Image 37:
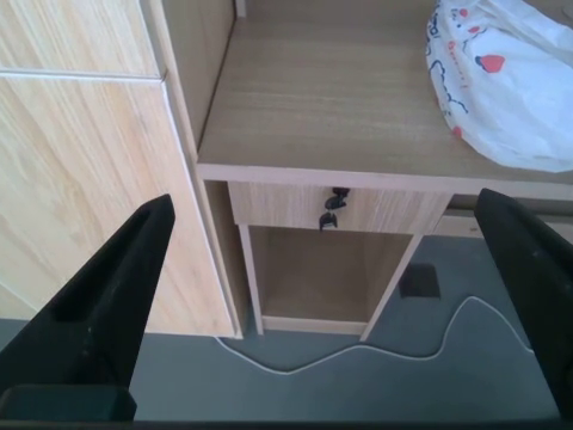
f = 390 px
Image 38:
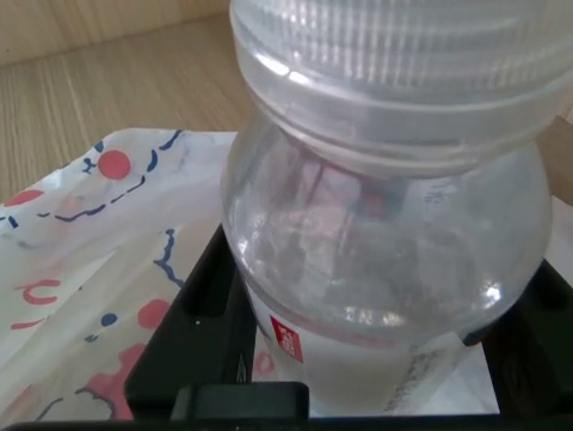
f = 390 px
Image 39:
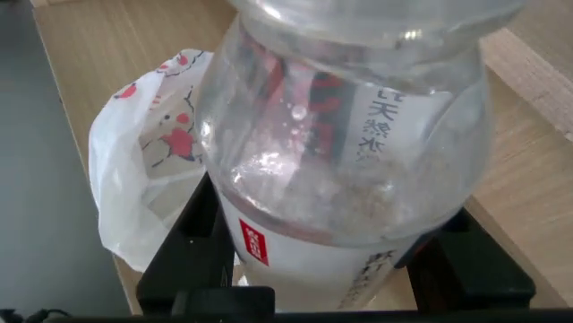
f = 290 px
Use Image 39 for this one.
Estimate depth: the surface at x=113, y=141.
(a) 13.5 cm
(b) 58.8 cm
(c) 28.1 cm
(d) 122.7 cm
c

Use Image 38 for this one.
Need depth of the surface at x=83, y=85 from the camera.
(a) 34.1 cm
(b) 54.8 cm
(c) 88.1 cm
a

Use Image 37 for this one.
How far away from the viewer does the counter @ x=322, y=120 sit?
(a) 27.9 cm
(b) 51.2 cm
b

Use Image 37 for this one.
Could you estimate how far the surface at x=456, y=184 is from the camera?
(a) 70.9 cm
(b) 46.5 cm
b

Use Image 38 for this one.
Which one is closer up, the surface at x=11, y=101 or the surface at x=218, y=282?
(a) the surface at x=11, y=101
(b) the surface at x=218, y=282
b

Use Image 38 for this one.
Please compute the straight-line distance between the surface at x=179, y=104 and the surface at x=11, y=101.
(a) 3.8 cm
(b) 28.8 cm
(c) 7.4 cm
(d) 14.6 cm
d

